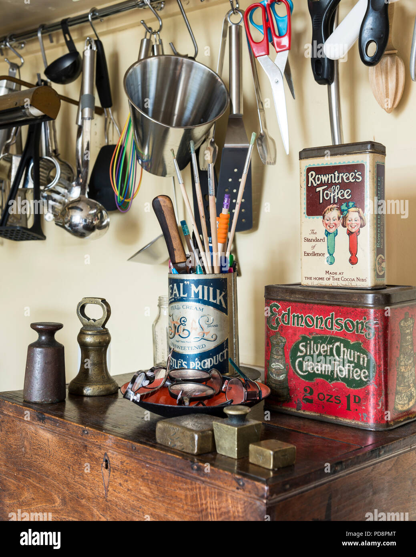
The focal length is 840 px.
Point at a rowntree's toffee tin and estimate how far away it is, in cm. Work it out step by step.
Pixel: (343, 216)
Opposite edges: (343, 145), (343, 286)
Span in pixels = 286 - 145 = 141 px
Actual span ≈ 14.9 cm
Depth = focal length · actual span / span in pixels = 840 · 14.9 / 141 = 88.8 cm
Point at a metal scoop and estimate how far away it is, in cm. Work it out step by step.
Pixel: (83, 207)
Opposite edges: (82, 237), (88, 37)
Span in pixels = √((88 - 82)² + (237 - 37)²) = 200 px
Actual span ≈ 30.3 cm
Depth = focal length · actual span / span in pixels = 840 · 30.3 / 200 = 127.3 cm
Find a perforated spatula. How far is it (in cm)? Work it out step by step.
Pixel: (235, 138)
Opposite edges: (235, 25), (236, 231)
Span in pixels = √((236 - 235)² + (231 - 25)²) = 206 px
Actual span ≈ 27.5 cm
Depth = focal length · actual span / span in pixels = 840 · 27.5 / 206 = 112.1 cm
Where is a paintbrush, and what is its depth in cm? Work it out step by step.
Pixel: (200, 205)
Opposite edges: (191, 141), (210, 273)
Span in pixels = √((210 - 191)² + (273 - 141)²) = 133 px
Actual span ≈ 15.7 cm
Depth = focal length · actual span / span in pixels = 840 · 15.7 / 133 = 99.2 cm
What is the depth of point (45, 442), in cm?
90.9
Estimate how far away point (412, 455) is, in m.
0.846
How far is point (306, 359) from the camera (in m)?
0.893
